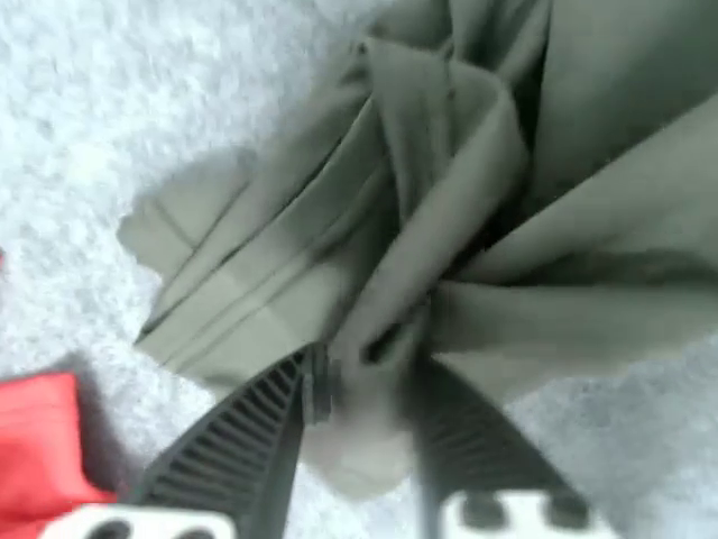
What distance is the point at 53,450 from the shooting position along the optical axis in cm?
20.0

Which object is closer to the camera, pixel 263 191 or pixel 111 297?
pixel 263 191

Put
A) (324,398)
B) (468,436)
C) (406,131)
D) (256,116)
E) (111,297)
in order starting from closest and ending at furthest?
1. (468,436)
2. (324,398)
3. (406,131)
4. (256,116)
5. (111,297)

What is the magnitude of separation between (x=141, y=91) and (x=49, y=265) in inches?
2.96

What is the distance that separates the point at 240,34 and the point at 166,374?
12.8cm

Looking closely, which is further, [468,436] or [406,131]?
[406,131]

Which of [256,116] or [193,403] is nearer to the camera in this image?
[256,116]

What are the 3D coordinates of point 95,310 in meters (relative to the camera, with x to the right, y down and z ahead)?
(-0.100, 0.015, 0.195)

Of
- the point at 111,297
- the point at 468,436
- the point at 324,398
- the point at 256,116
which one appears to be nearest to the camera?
the point at 468,436

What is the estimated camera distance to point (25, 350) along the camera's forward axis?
20.2cm

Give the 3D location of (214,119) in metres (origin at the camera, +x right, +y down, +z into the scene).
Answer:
(-0.049, -0.052, 0.175)

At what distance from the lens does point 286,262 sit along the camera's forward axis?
0.553 feet

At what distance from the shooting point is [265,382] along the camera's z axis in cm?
11.2

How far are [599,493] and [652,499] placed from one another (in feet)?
0.067

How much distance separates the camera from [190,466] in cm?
8.6

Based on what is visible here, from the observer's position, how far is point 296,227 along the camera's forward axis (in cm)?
16.5

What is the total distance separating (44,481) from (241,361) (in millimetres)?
105

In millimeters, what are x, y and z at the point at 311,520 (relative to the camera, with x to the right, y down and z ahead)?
(-19, 104, 211)

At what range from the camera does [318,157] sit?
0.161 m

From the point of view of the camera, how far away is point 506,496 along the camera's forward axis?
0.077m

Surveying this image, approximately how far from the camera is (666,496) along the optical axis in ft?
0.647

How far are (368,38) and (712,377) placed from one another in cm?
16.9

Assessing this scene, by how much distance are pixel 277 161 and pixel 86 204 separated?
0.076 m
